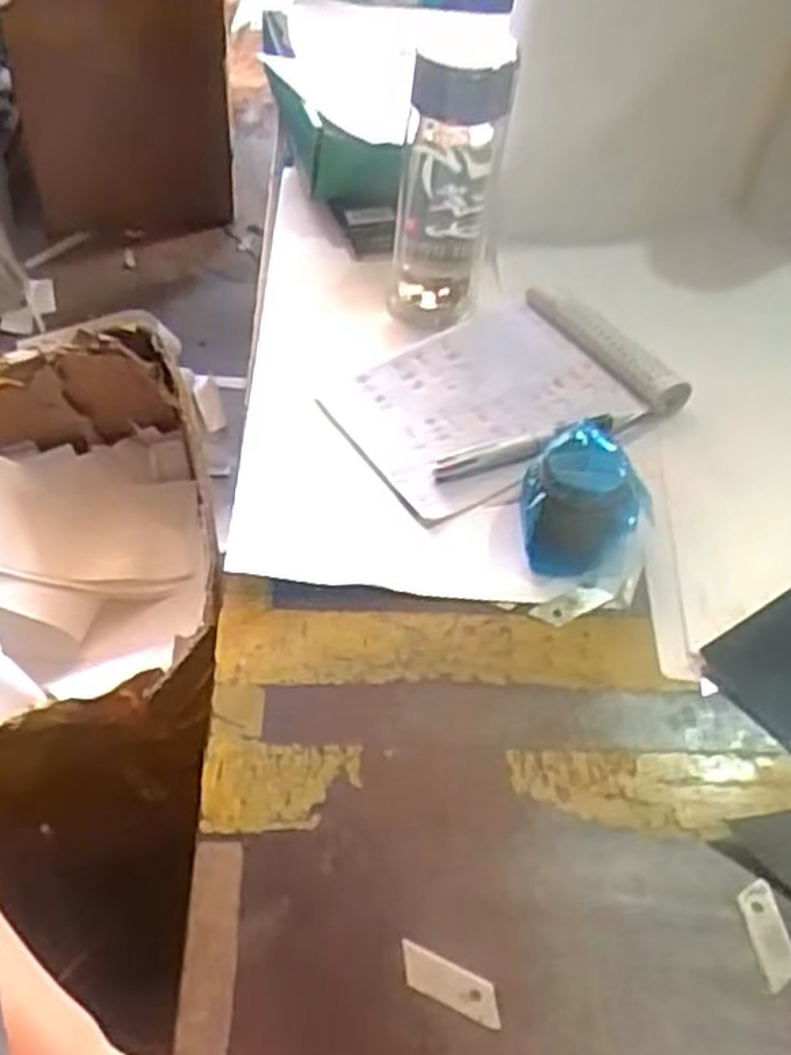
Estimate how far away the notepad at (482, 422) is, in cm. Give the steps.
Endpoints: (369, 467), (634, 341)
Real size ≈ 20.5 cm
Apparent size = √((634 - 369)² + (467 - 341)²) = 293 px
Focal length ≈ 980 px
Depth = focal length × real size / apparent size = 980 × 20.5 / 293 = 68.6 cm
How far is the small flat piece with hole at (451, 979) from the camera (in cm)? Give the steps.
Endpoints: (402, 940), (500, 1029)
Real size ≈ 6.0 cm
Apparent size = √((500 - 402)² + (1029 - 940)²) = 132 px
Depth = focal length × real size / apparent size = 980 × 6.0 / 132 = 44.5 cm
